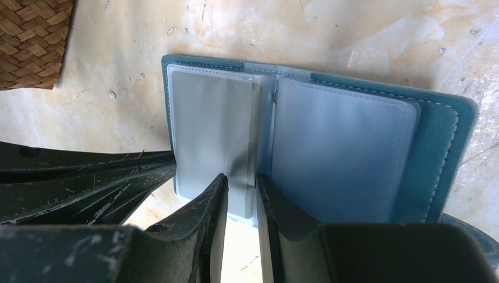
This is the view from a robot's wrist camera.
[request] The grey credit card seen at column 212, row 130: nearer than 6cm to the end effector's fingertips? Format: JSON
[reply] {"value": true}
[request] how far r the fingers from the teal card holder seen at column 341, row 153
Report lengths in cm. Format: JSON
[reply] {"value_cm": 6.0}
